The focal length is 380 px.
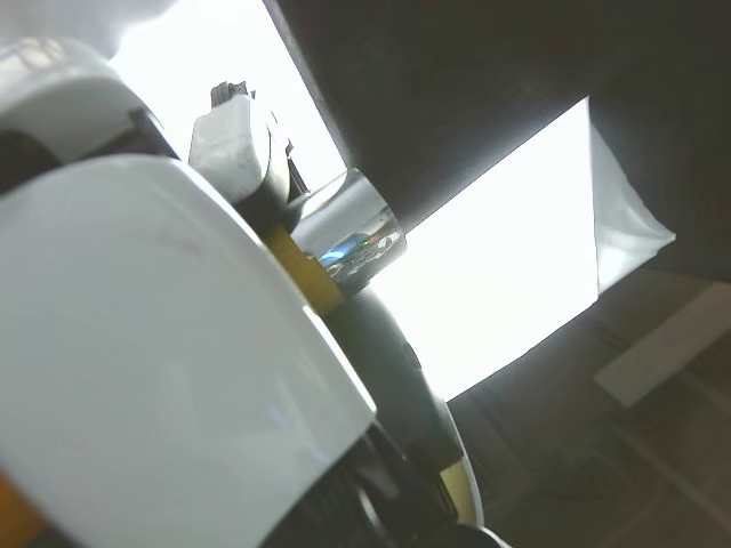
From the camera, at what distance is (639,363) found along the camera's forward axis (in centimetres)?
162.6

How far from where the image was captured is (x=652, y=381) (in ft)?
5.232

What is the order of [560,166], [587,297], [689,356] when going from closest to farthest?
[560,166]
[587,297]
[689,356]

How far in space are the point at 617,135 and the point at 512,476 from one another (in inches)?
70.19

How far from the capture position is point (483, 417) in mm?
1914

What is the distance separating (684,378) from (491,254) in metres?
1.754

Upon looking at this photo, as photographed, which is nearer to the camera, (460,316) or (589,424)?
(460,316)

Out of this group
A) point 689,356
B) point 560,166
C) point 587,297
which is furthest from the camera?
point 689,356

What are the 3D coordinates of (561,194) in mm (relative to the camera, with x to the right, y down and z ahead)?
(240, -149, 496)

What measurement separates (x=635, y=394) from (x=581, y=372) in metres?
0.248

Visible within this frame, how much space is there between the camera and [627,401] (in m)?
1.616

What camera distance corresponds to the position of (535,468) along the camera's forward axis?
1837 millimetres

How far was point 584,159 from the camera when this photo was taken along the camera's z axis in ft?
1.545

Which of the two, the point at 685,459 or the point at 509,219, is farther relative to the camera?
the point at 685,459

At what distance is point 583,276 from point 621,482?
1605mm

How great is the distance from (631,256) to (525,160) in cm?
28.4

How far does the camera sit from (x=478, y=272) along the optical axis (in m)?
0.536

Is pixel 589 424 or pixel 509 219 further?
pixel 589 424

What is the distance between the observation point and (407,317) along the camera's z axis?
0.547 metres

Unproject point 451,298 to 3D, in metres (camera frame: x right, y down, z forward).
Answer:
(0.102, -0.013, 0.549)

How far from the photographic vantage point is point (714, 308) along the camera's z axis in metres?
1.586

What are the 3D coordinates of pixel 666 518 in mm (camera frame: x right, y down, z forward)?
(1236, 915, 1585)

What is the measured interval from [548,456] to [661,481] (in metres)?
0.475
